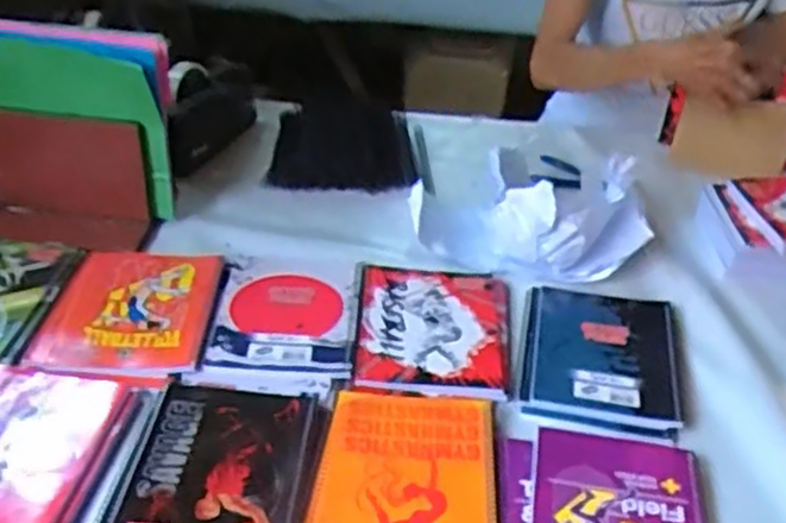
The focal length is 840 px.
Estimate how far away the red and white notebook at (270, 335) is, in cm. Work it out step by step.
Endpoints: (182, 376), (350, 375)
Physical span ≈ 17.8 cm
Apparent span = √((350 - 182)² + (376 - 375)²) = 168 px
Distance from the camera = focal length · physical span / apparent span = 840 · 17.8 / 168 = 89.0 cm
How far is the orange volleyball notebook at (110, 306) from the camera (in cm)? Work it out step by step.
Endpoints: (21, 362), (222, 258)
Physical span ≈ 23.6 cm
Apparent span = √((222 - 21)² + (362 - 258)²) = 226 px
Distance from the camera = focal length · physical span / apparent span = 840 · 23.6 / 226 = 87.7 cm
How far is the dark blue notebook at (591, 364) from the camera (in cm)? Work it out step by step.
Endpoints: (520, 363), (679, 363)
Physical span ≈ 16.6 cm
Apparent span = 679 - 520 = 159 px
Distance from the camera = focal length · physical span / apparent span = 840 · 16.6 / 159 = 87.7 cm
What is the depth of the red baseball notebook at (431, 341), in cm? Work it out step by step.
Endpoints: (356, 331), (510, 331)
Physical span ≈ 16.3 cm
Apparent span = 510 - 356 = 154 px
Distance from the camera = focal length · physical span / apparent span = 840 · 16.3 / 154 = 88.9 cm
